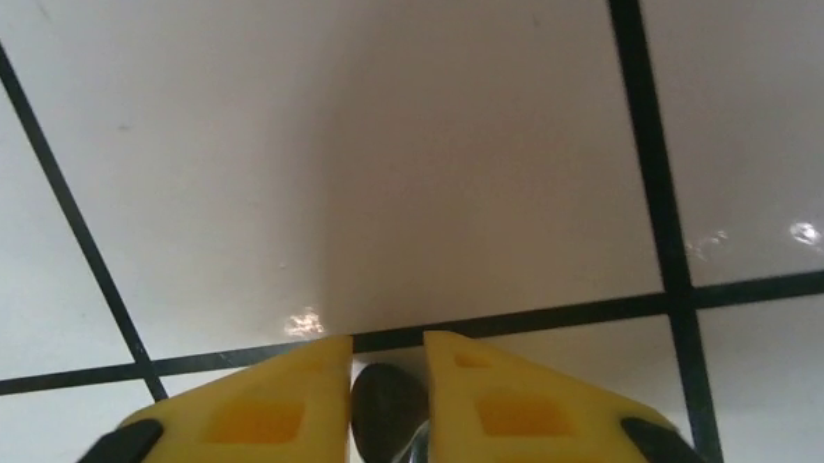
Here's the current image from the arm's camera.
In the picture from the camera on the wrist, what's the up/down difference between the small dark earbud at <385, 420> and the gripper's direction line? down 0.3 inches
